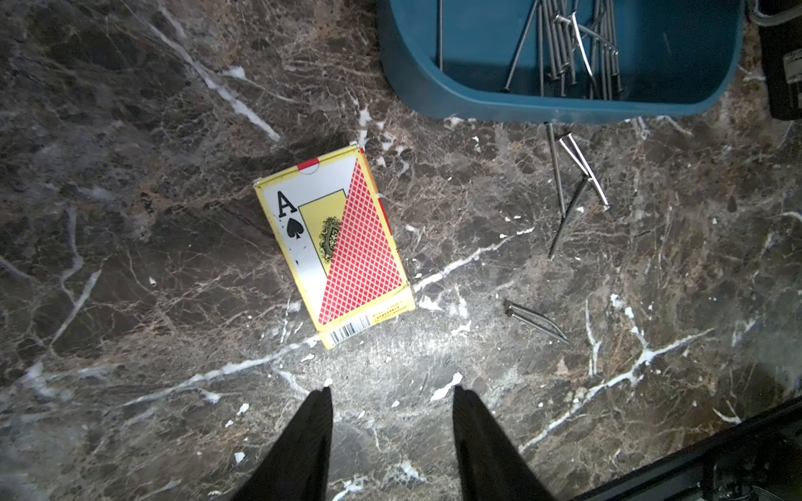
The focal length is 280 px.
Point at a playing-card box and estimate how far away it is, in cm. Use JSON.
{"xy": [321, 204], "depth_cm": 16.8}
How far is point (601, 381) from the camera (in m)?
0.267
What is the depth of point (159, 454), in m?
0.173
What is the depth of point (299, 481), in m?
0.066
